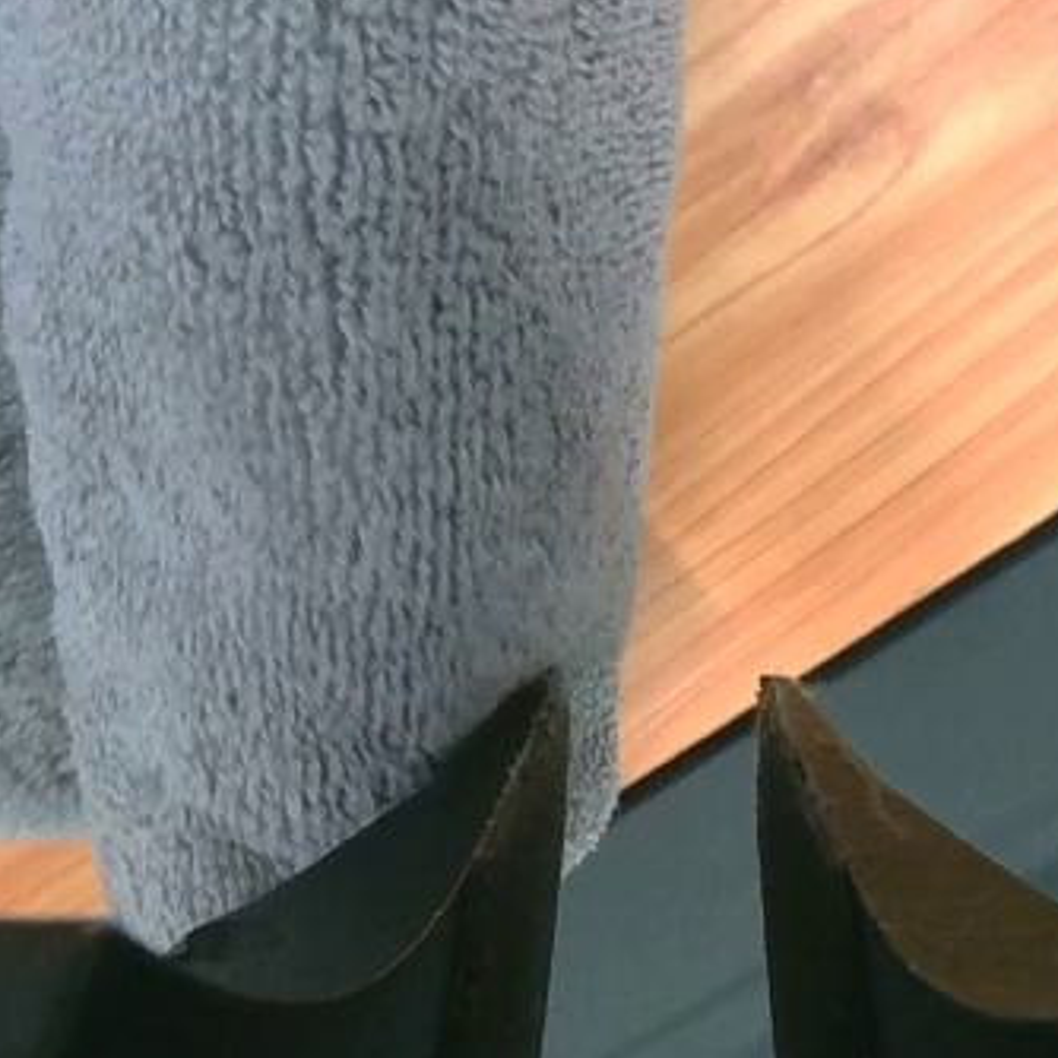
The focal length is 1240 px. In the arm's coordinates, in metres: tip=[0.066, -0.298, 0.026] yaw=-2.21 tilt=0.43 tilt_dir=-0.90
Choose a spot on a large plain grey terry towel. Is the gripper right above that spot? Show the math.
Large plain grey terry towel: at (153, 163)
Where the gripper would land: (645, 627)
Offset right in the image ~ -0.050 m
Offset up in the image ~ 0.064 m
Image right, in the arm's axes = (cos(yaw), sin(yaw)) = (cos(-2.21), sin(-2.21)) = (-0.597, -0.803)
Image up, in the arm's axes = (-sin(yaw), cos(yaw)) = (0.803, -0.597)
Move = offset right * image right + offset up * image up = -0.050 * (-0.597, -0.803) + 0.064 * (0.803, -0.597) = (0.081, 0.002) m
Target = tip + move = (0.066, -0.298) + (0.081, 0.002) = (0.147, -0.296) m
Distance to move = sqrt(0.081**2 + 0.002**2) = 0.081 m
Lined up (within 0.02 m)? 0.081 >= 0.02, so no
